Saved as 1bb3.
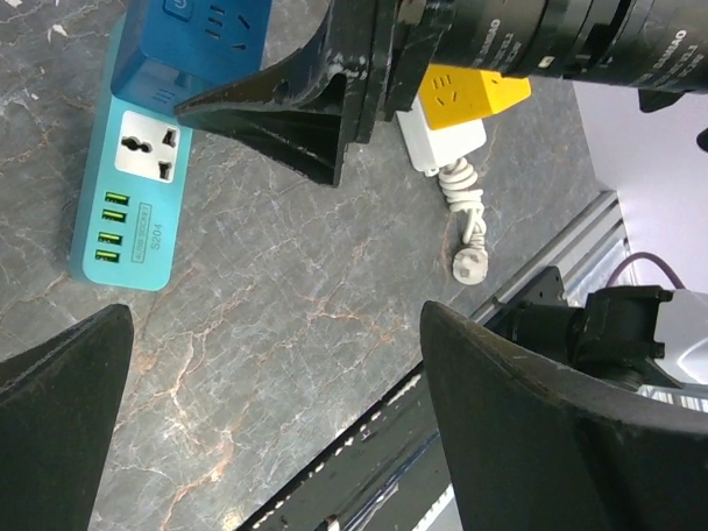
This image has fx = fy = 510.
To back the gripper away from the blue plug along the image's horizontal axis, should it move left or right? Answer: Right.
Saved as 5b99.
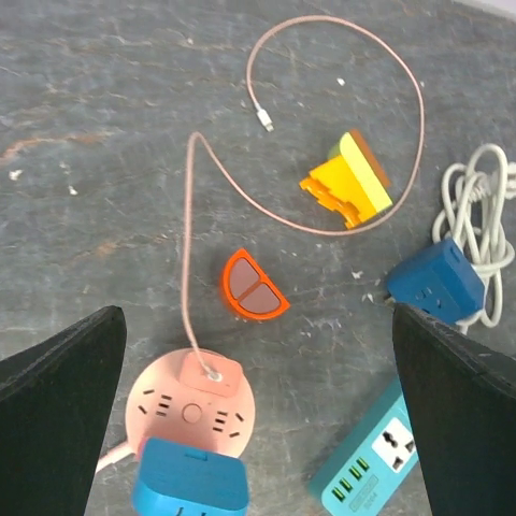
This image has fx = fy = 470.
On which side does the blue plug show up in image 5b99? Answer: Right.
